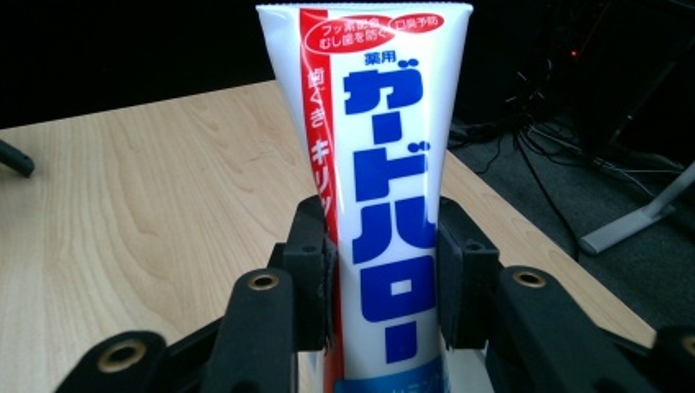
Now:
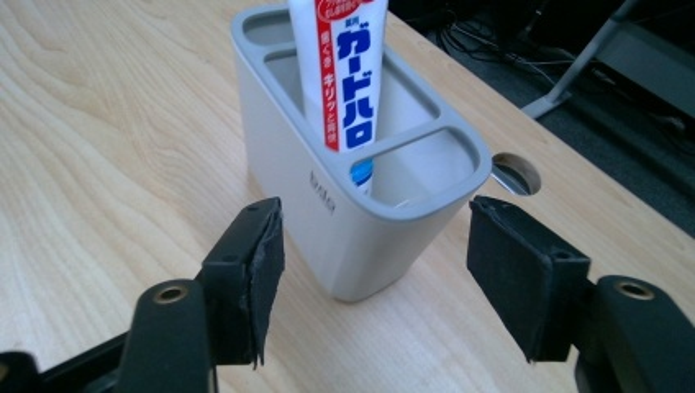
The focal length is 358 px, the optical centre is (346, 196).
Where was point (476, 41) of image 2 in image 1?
[556, 144]
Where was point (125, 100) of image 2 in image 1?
[198, 301]
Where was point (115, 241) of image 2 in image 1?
out of view
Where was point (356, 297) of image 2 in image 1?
out of view
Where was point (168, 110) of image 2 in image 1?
hidden
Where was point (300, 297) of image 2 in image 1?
out of view
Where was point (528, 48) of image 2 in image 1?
[617, 152]
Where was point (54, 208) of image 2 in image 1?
out of view
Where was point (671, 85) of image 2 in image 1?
out of view
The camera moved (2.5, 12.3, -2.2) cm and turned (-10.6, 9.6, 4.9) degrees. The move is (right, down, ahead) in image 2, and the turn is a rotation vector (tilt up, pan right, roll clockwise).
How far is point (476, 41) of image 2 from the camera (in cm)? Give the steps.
In image 1: (556, 144)
Lens distortion: small
With the camera's turn undone = (556, 144) rotated by (10.6, -9.6, -4.9) degrees = (482, 66)
Disparity in y = 66 - 41 = 25 px
Pixels from centre = 66 - 196 = -130 px
Depth = (focal length * move down - pixels from centre * move ahead) / disparity = (358 * 12.3 - (-130) * (-2.2)) / 25 = (4403.4 - 286) / 25 = 4117.4 / 25 = 164.7 cm
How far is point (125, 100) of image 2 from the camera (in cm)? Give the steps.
In image 1: (198, 301)
Lens distortion: small
With the camera's turn undone = (198, 301) rotated by (10.6, -9.6, -4.9) degrees = (137, 253)
Disparity in y = 253 - 100 = 153 px
Pixels from centre = 253 - 196 = 57 px
Depth = (focal length * move down - pixels from centre * move ahead) / disparity = (358 * 12.3 - 57 * (-2.2)) / 153 = (4403.4 - (-125.4)) / 153 = 4528.8 / 153 = 29.6 cm
